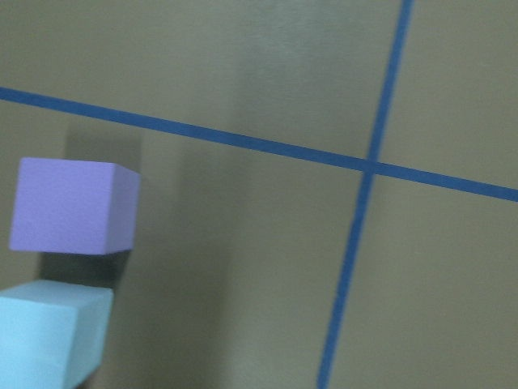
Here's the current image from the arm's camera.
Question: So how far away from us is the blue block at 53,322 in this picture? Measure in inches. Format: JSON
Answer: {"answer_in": 9.2}

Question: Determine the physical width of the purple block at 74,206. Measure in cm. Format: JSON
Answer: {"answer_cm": 8.2}

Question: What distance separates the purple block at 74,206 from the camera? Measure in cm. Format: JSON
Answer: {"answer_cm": 24.1}

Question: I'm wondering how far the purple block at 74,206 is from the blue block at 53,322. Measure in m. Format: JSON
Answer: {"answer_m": 0.073}

